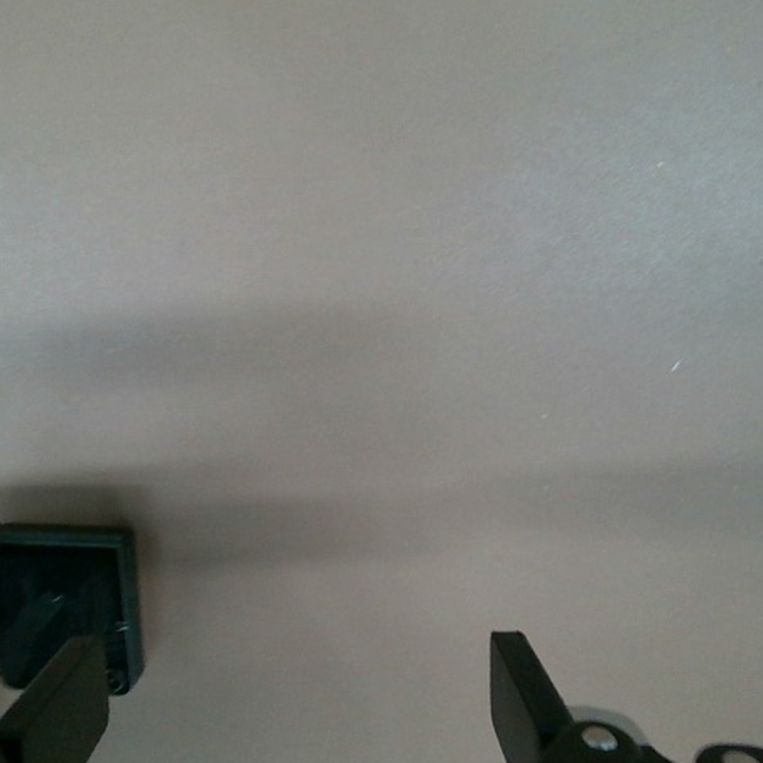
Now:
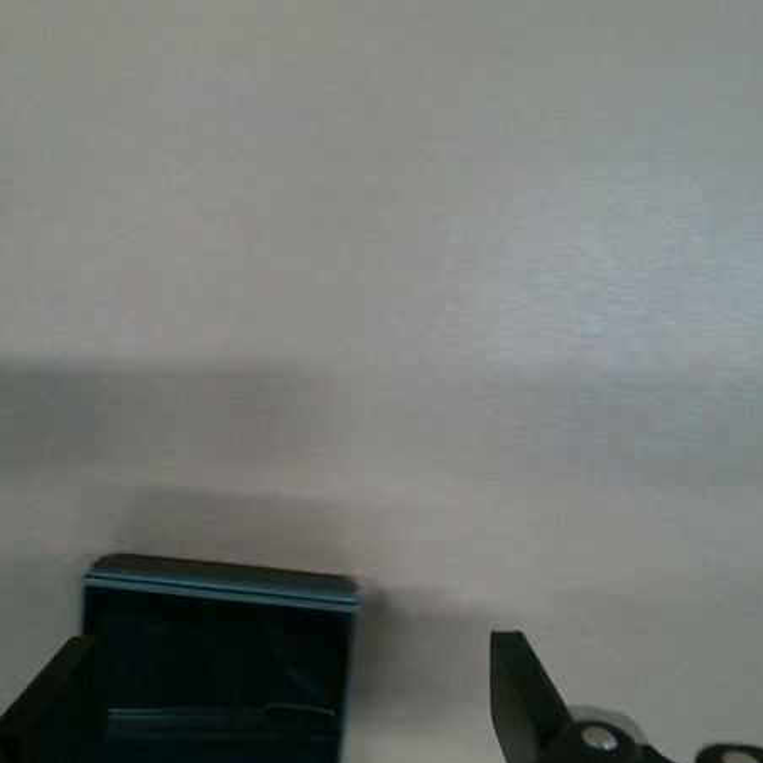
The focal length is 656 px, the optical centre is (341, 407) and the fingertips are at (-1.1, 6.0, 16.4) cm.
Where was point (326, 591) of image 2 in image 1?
[112, 535]
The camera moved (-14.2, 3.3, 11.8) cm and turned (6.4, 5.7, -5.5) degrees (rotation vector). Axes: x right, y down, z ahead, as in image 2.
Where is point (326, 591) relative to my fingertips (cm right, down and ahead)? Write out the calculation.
Same point in image 1: (112, 535)
Lens distortion: small
With the camera's turn undone = (112, 535) rotated by (-6.4, -5.7, 5.5) degrees = (12, 593)
Disparity in x = 12 - 326 = -314 px
Pixels from centre = 12 - 341 = -329 px
Depth = (focal length * move right - pixels from centre * move ahead) / disparity = (656 * (-14.2) - (-329) * 11.8) / (-314) = (-9315.2 - (-3882.2)) / (-314) = -5433 / (-314) = 17.3 cm
Right of the camera = (x - centre x) * depth / focal length = (326 - 341) * 17.3 / 656 = -0.4 cm
Down from the camera = (y - centre y) * depth / focal length = (591 - 407) * 17.3 / 656 = 4.9 cm
Offset = (right, down, depth) - fingertips = (-0.4, 4.9, 17.3) - (-1.1, 6.0, 16.4) = (0.7, -1.1, 0.9) cm
Would closing now pinch that exact spot? maybe
